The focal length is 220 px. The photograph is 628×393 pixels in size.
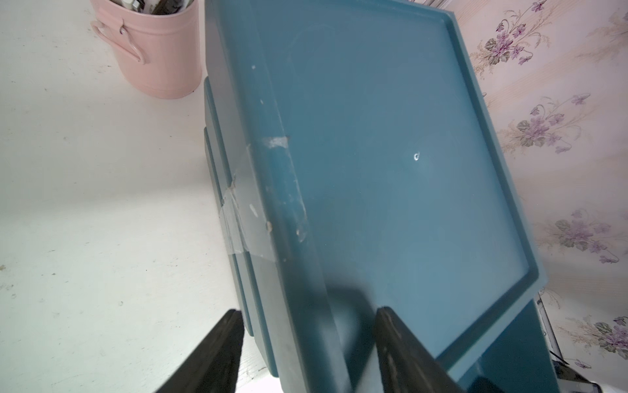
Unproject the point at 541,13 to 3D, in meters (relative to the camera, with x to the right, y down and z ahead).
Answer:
(0.513, -0.374, 0.486)

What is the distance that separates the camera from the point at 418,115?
147 millimetres

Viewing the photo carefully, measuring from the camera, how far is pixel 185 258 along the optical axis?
0.258 m

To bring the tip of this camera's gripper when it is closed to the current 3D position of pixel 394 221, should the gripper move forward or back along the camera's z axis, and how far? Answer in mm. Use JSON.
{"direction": "forward", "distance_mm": 23}

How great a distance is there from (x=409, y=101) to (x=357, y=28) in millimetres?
54

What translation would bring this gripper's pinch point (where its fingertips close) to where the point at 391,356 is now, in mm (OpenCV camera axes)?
(30, 5, -14)

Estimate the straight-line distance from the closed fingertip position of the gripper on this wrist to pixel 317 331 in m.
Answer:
0.020

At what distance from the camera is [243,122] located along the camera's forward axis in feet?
0.287

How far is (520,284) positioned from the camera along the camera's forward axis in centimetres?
15.6

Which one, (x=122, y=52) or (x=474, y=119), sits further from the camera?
(x=122, y=52)

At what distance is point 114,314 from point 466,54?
0.401 meters

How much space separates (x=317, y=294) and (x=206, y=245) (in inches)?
9.12

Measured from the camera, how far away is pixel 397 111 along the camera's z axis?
0.138m

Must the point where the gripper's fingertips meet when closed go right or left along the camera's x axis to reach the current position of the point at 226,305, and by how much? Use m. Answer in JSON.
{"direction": "left", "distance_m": 0.101}

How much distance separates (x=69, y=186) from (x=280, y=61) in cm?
27.4

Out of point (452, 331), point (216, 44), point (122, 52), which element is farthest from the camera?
point (122, 52)

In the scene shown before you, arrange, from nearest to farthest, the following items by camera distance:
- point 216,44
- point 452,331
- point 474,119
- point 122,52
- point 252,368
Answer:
point 216,44 → point 452,331 → point 474,119 → point 122,52 → point 252,368

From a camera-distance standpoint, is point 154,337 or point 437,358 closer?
point 437,358

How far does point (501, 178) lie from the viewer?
173mm

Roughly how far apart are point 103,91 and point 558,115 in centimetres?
84.0

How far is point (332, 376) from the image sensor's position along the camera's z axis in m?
0.075

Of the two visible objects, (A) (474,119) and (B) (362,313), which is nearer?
(B) (362,313)

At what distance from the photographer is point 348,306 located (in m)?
0.096

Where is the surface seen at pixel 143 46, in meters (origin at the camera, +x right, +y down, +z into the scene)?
(-0.158, -0.131, 0.208)

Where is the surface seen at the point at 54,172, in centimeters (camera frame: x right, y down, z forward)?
(-26.5, -2.1, 22.7)

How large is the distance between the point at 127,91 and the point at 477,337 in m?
0.398

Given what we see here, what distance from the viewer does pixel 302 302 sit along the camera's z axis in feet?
0.254
